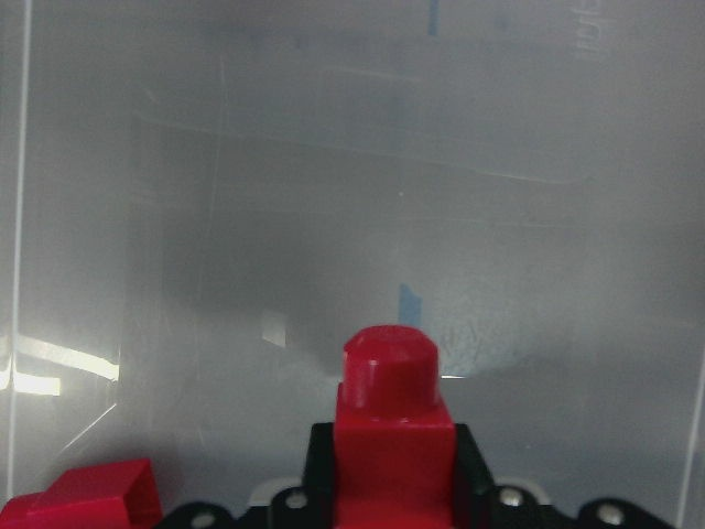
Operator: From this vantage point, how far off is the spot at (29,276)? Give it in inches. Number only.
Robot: 8.5
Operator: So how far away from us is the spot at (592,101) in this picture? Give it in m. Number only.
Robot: 0.219
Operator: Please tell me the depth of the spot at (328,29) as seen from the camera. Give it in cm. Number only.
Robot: 21.1
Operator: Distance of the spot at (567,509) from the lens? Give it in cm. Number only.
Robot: 23.6
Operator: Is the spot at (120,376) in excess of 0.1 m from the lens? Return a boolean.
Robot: true
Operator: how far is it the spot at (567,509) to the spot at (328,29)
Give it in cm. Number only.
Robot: 24.0
